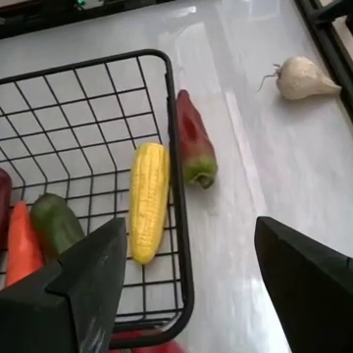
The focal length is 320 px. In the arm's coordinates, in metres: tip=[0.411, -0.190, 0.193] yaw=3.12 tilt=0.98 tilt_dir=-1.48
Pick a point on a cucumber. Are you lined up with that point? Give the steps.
Cucumber: pixel (56, 224)
Where the gripper would land if lowered vertically: (210, 330)
Gap right in the image ≈ -0.136 m
Gap up in the image ≈ 0.087 m
Image right, in the arm's axes = (cos(yaw), sin(yaw)) = (cos(3.12), sin(3.12)) = (-1.000, 0.022)
Image up, in the arm's axes = (-sin(yaw), cos(yaw)) = (-0.022, -1.000)
Move = gap right × image right + gap up × image up = -0.136 × (-1.000, 0.022) + 0.087 × (-0.022, -1.000) = (0.134, -0.090) m
Target = tip + move = (0.411, -0.190) + (0.134, -0.090) = (0.545, -0.280) m
Length of the move = √(0.134² + (-0.090)²) = 0.161 m
Lined up (within 0.02 m)? 0.161 ≥ 0.02, so no
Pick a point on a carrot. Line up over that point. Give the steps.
Carrot: pixel (21, 249)
Where the gripper would land if lowered vertically: (210, 330)
Gap right in the image ≈ -0.168 m
Gap up in the image ≈ 0.066 m
Image right, in the arm's axes = (cos(yaw), sin(yaw)) = (cos(3.12), sin(3.12)) = (-1.000, 0.022)
Image up, in the arm's axes = (-sin(yaw), cos(yaw)) = (-0.022, -1.000)
Move = gap right × image right + gap up × image up = -0.168 × (-1.000, 0.022) + 0.066 × (-0.022, -1.000) = (0.167, -0.070) m
Target = tip + move = (0.411, -0.190) + (0.167, -0.070) = (0.578, -0.260) m
Length of the move = √(0.167² + (-0.070)²) = 0.181 m
Lined up before moving (within 0.02 m)? 0.181 ≥ 0.02, so no
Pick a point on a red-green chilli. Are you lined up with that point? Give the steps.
Red-green chilli: pixel (193, 137)
Where the gripper would land if lowered vertically: (210, 330)
Gap right in the image ≈ -0.002 m
Gap up in the image ≈ 0.170 m
Image right, in the arm's axes = (cos(yaw), sin(yaw)) = (cos(3.12), sin(3.12)) = (-1.000, 0.022)
Image up, in the arm's axes = (-sin(yaw), cos(yaw)) = (-0.022, -1.000)
Move = gap right × image right + gap up × image up = -0.002 × (-1.000, 0.022) + 0.170 × (-0.022, -1.000) = (-0.002, -0.170) m
Target = tip + move = (0.411, -0.190) + (-0.002, -0.170) = (0.409, -0.360) m
Length of the move = √((-0.002)² + (-0.170)²) = 0.170 m
Lined up (within 0.02 m)? 0.170 ≥ 0.02, so no
